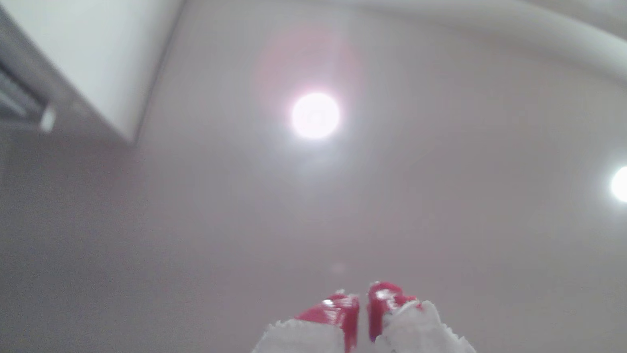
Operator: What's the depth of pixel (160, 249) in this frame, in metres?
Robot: It's about 0.602 m away.
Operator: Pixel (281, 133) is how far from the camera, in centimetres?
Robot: Maybe 64.1 cm.
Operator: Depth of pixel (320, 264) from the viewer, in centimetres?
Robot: Somewhere near 60.8 cm.
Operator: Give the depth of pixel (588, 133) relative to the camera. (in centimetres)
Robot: It's 67.3 cm away.
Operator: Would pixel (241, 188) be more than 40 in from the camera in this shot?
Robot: no
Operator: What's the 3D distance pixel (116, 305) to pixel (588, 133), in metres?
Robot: The distance is about 0.739 m.
